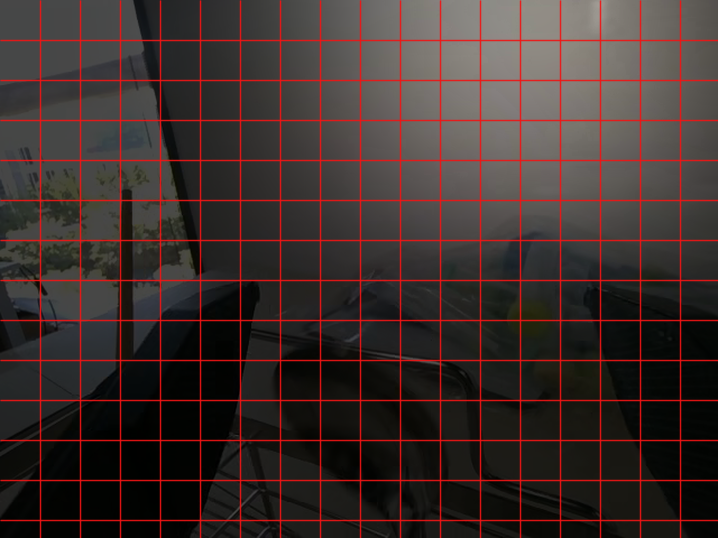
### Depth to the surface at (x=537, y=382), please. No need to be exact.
~37 centimetres.

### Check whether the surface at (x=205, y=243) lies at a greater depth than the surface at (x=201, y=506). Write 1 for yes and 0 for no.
1

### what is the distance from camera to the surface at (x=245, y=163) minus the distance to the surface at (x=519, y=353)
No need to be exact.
~42 centimetres.

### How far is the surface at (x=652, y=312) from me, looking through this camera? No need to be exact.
~8 centimetres.

